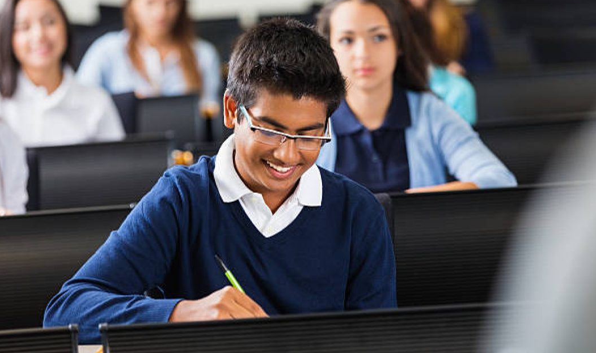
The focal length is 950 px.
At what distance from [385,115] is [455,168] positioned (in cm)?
25

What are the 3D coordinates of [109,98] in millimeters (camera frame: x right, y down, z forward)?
(-771, -317, 3894)

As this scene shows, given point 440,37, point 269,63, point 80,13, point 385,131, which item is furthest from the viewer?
point 80,13

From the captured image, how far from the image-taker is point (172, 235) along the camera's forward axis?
1485 millimetres

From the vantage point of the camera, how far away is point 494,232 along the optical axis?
1.88 metres

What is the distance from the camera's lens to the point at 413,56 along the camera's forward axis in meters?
2.79

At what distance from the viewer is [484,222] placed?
1.88m

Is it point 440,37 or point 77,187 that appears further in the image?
point 440,37

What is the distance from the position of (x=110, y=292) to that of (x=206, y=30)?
17.7 ft

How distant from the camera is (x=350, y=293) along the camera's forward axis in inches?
62.1

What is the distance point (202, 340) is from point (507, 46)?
5004 millimetres

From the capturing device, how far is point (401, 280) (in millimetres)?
1893

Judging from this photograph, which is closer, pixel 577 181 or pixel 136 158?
pixel 577 181

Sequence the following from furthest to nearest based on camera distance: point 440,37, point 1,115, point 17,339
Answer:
point 440,37, point 1,115, point 17,339

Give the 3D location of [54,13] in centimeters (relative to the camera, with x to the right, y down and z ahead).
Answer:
(-100, -67, 391)

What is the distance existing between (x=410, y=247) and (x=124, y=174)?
1.12 meters

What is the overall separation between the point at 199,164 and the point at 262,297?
0.25 metres

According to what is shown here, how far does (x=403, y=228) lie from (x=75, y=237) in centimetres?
63

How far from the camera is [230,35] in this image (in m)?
6.48

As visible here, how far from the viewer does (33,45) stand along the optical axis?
379 cm

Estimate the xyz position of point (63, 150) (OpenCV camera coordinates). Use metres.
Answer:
(-0.67, -0.08, 2.74)

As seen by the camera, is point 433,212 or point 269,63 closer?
point 269,63

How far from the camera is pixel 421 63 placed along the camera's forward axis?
2791mm
